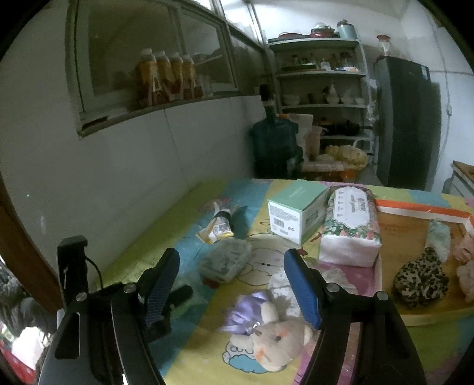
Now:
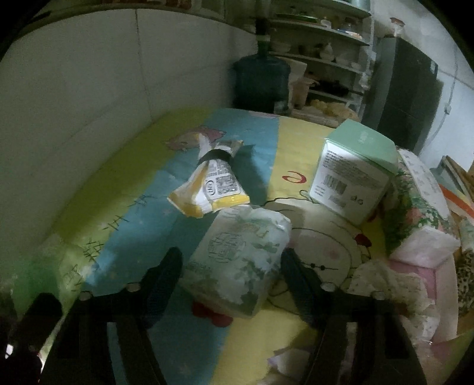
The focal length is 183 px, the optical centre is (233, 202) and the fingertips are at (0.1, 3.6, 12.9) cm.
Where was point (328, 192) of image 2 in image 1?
[278, 227]
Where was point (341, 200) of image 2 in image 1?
[285, 231]
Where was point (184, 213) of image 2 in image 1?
[204, 242]
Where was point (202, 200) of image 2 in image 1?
[212, 236]
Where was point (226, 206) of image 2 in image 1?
[222, 238]
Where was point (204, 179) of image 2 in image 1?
[213, 226]
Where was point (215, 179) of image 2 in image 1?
[218, 226]
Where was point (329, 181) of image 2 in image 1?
[276, 221]
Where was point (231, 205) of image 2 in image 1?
[225, 237]
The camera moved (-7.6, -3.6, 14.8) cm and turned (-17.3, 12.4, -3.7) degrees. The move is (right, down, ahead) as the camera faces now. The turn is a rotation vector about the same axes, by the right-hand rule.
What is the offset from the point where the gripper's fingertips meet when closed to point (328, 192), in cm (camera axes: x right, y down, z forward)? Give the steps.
Match in image 1: (278, 227)
Lens distortion: too large to triangulate
Estimated depth ≈ 14.3 cm
Right of the camera ≈ 8.3 cm
Down from the camera ≈ -0.8 cm
From the fingertips = (right, down, depth) - fingertips = (8.3, -0.8, 14.3) - (0.1, 3.6, 12.9) = (8.2, -4.4, 1.4) cm
Is that point where the fingertips would close? no
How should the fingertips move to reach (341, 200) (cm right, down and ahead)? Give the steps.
Match in image 1: (285, 231)
Lens distortion: too large to triangulate
Estimated depth ≈ 13.7 cm
Right of the camera ≈ 9.3 cm
Down from the camera ≈ -0.1 cm
From the fingertips = (right, down, depth) - fingertips = (9.3, -0.1, 13.7) - (0.1, 3.6, 12.9) = (9.2, -3.7, 0.8) cm
Is that point where the fingertips would close? no
